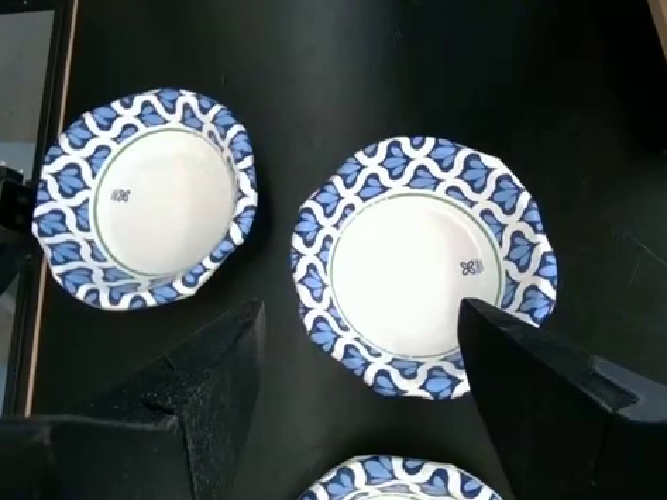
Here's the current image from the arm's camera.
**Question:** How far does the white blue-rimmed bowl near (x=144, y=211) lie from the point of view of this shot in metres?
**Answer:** 0.399

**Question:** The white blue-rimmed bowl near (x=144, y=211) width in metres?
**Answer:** 0.179

